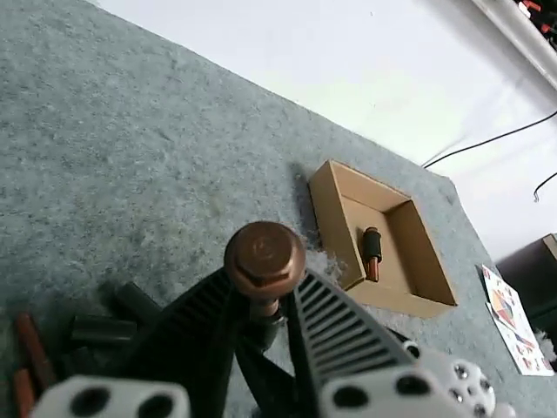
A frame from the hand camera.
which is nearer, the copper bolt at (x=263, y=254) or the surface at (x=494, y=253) copper bolt at (x=263, y=254)
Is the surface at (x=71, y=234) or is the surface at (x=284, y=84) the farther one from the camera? surface at (x=284, y=84)
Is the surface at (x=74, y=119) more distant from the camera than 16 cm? Yes
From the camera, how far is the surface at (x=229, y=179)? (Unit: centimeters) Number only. 38
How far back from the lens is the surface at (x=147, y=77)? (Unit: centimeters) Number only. 40
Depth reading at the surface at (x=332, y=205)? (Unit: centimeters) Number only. 41
